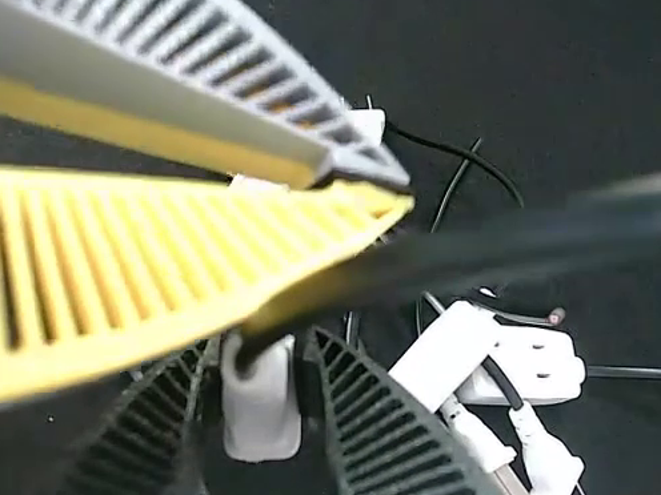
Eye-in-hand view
the depth at the loose plug @ x=552, y=467?
[A] 231 millimetres
[B] 147 millimetres
[A] 231 millimetres

Could you estimate how far the white plug @ x=260, y=419 is from the camera?
[A] 227 millimetres
[B] 118 millimetres
[B] 118 millimetres

How far is the surface at x=241, y=367 from me, looking through this camera?
[A] 113 millimetres
[B] 64 millimetres
[A] 113 millimetres

Between the surface at x=476, y=335 and the surface at x=539, y=119, which is nearer the lens?
[A] the surface at x=476, y=335
[B] the surface at x=539, y=119
[A] the surface at x=476, y=335

camera to the surface at x=592, y=449 distance pls
[A] 140 millimetres
[B] 257 millimetres
[C] 471 millimetres
[B] 257 millimetres

Depth estimate for the surface at x=173, y=156, please.
[A] 100 millimetres
[B] 162 millimetres
[C] 61 millimetres
[A] 100 millimetres

Quick one: depth of the surface at x=525, y=71?
[A] 338 millimetres
[B] 700 millimetres
[C] 235 millimetres
[D] 486 millimetres
[A] 338 millimetres

